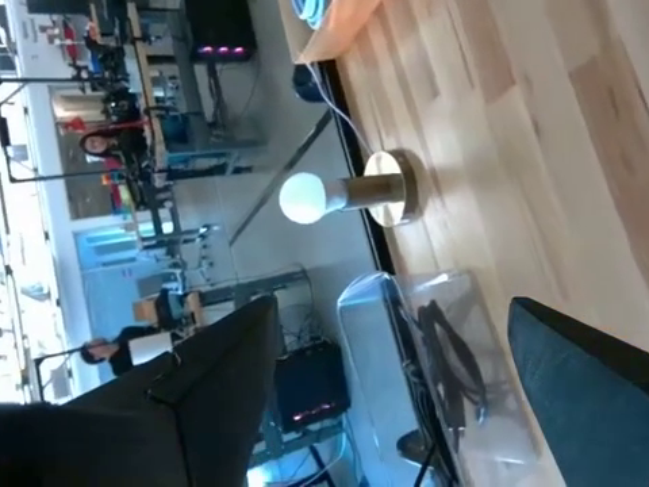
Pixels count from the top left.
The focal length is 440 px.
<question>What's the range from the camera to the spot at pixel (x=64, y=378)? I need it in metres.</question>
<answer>Around 3.948 metres.</answer>
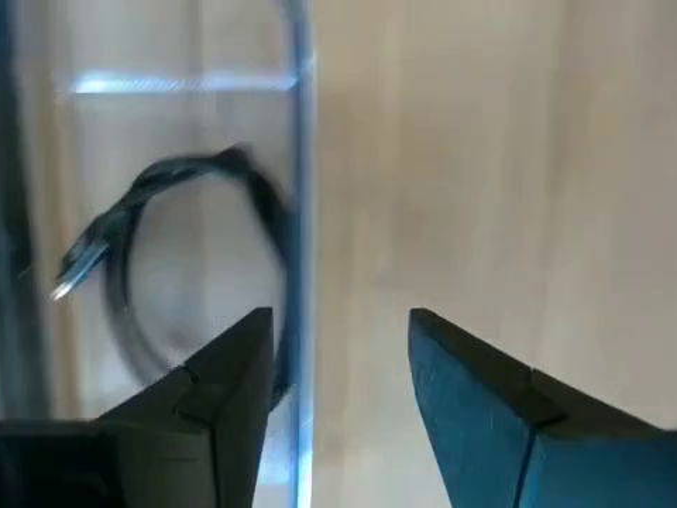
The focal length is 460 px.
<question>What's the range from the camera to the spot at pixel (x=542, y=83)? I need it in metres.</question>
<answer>Around 0.193 metres.</answer>
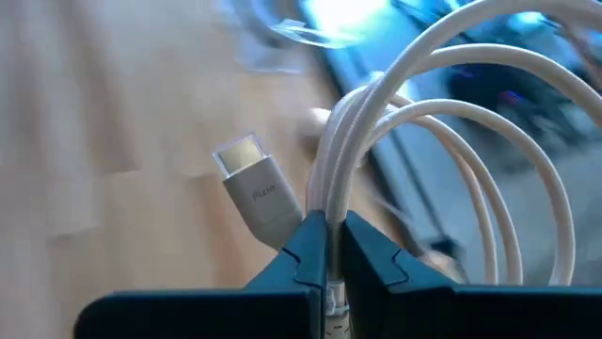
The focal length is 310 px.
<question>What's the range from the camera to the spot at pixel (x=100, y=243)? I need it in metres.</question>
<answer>Around 0.272 metres.</answer>
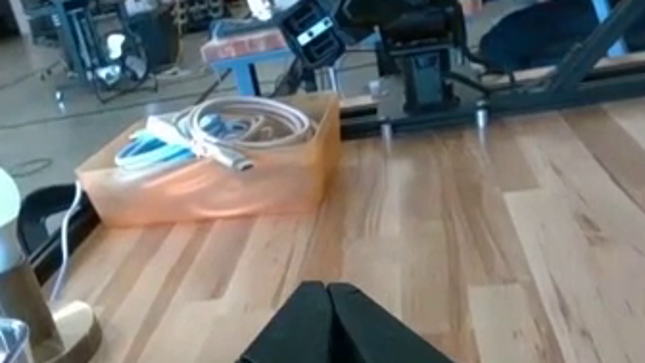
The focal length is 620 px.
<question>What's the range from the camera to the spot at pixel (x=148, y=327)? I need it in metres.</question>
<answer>Around 0.453 metres.</answer>
